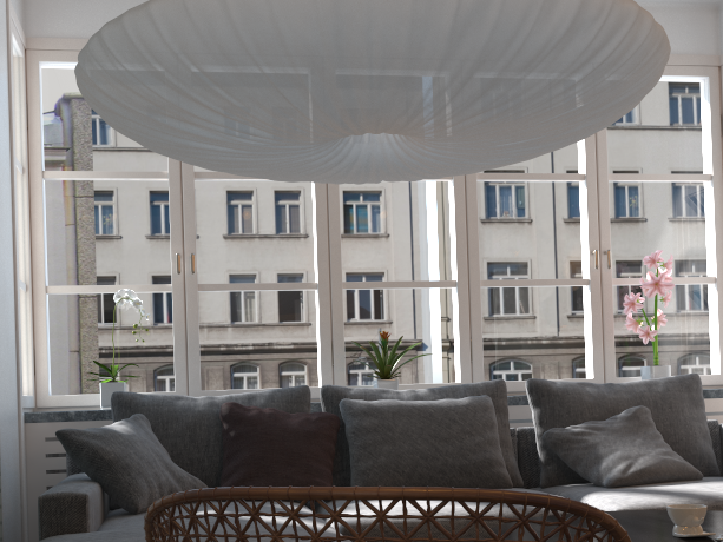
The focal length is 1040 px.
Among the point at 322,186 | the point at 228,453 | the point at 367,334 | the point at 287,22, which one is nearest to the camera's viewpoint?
the point at 287,22

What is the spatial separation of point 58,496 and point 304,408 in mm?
1337

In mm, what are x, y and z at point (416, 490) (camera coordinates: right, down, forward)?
(63, 251, 1174)

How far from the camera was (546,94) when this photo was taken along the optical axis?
2.37 m

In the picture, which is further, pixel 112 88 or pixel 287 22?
pixel 112 88

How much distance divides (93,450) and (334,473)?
3.32ft

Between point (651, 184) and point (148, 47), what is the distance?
53828 millimetres

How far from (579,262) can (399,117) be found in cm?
5305

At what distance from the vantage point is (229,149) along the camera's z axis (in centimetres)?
265

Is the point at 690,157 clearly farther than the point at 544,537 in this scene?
Yes

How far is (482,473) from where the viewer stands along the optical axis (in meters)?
4.12

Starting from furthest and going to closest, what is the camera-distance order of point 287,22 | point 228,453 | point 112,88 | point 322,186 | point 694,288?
1. point 694,288
2. point 322,186
3. point 228,453
4. point 112,88
5. point 287,22

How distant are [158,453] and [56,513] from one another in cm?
75

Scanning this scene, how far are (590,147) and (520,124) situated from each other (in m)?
2.94

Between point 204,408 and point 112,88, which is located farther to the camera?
point 204,408

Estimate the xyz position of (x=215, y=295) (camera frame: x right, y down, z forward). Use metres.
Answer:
(-8.47, 1.43, 60.64)

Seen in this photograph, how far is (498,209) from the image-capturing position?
5575 cm

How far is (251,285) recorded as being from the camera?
498cm

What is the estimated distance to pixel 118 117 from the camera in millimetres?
2600

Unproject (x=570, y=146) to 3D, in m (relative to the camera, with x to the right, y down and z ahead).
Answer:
(10.83, -6.39, 55.11)

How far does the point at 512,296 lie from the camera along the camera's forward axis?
54976mm

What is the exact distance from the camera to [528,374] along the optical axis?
54.1 metres

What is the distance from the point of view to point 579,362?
53475mm
